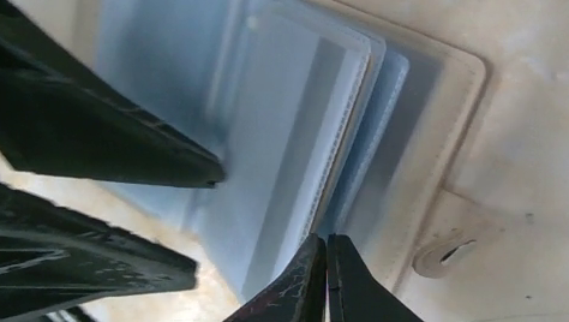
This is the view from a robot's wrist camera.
**What distance separates the surface at (x=249, y=25) from the camera in cm? Number only.**
17.3

**the surface at (x=527, y=280) further from lens than the surface at (x=246, y=16)
True or false?**
false

**Distance from camera: which is greater, the surface at (x=311, y=67) or the surface at (x=45, y=320)?**
surface at (x=45, y=320)

**Straight-line distance, the surface at (x=45, y=320) to the surface at (x=45, y=225) in cm? Number only.**
17.0

**Along the viewing direction, how far away is the surface at (x=539, y=97) in cm? Number only.**
13.7

